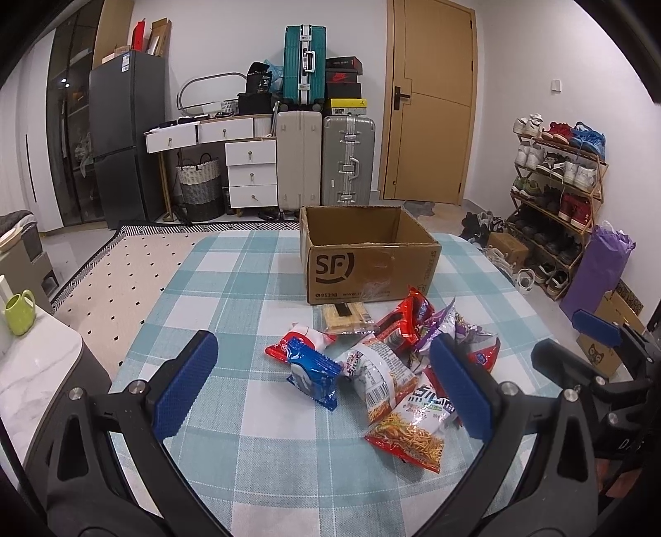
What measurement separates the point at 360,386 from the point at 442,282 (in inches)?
14.78

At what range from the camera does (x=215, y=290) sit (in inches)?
20.20

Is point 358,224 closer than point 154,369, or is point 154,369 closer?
point 154,369

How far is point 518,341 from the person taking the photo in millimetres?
382

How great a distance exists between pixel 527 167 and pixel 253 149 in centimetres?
217.3

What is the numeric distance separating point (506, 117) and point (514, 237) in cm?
134.8

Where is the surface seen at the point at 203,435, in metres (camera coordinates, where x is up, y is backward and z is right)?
(-0.224, -0.245, -0.154)

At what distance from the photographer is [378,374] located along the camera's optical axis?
0.288m

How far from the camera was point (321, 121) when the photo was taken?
1.674 m

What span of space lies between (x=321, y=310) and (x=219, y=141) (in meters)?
1.869

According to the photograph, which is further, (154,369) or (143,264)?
(143,264)

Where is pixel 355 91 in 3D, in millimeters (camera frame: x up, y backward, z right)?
(1388, -1716, 274)

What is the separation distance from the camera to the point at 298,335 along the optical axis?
1.246ft

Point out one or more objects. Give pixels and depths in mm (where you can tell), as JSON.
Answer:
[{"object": "shoe rack", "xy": [557, 186]}, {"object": "open cardboard box", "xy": [367, 264], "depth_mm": 438}, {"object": "checked tablecloth", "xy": [231, 281], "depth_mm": 543}, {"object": "wooden door", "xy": [429, 103], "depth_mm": 2169}]

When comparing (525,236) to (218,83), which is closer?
(525,236)

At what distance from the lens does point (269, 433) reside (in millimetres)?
262

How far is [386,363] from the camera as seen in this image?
0.303 m

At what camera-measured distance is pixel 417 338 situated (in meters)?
0.326
